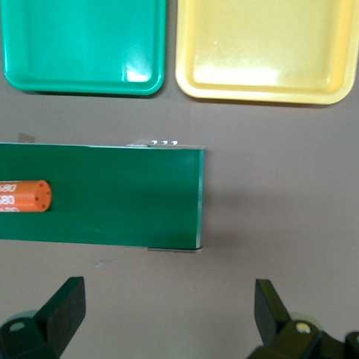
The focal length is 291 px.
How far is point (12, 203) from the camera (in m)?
0.40
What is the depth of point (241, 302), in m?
0.52
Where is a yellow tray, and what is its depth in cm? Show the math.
Position in the image: (270, 48)
Edges: (175, 52), (358, 52)
Size in pixels = 358 - 175 = 183 px
Physical size ≈ 26.9 cm
Distance from the camera = focal length × physical size / size in pixels = 291 × 26.9 / 183 = 42.8 cm
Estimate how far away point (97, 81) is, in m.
0.47
